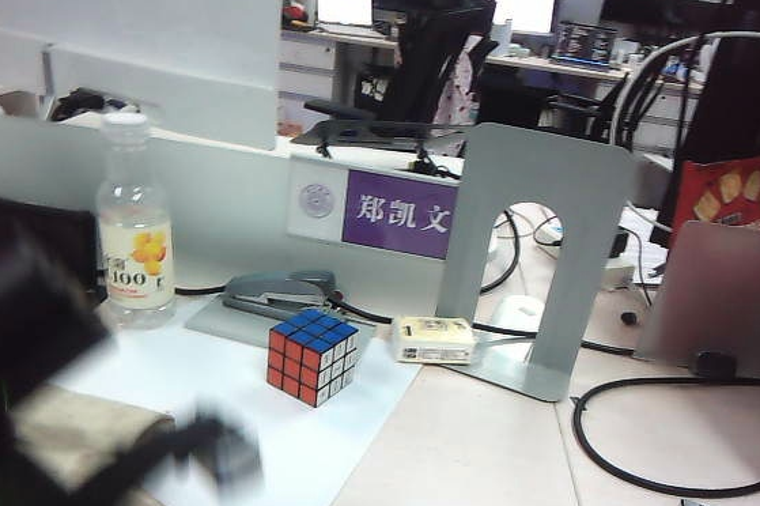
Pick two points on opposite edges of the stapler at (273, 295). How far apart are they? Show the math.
Physical size ≈ 12.4 cm
Edge pixels: (222, 298), (332, 292)
Size in pixels = √((332 - 222)² + (298 - 292)²) = 110 px
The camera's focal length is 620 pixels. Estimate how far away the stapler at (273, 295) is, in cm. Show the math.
Depth = focal length × physical size / size in pixels = 620 × 12.4 / 110 = 69.9 cm
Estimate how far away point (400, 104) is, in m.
1.622
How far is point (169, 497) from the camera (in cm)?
43.1
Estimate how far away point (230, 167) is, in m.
0.639
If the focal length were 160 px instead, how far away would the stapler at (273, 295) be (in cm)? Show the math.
Depth = focal length × physical size / size in pixels = 160 × 12.4 / 110 = 18.0 cm
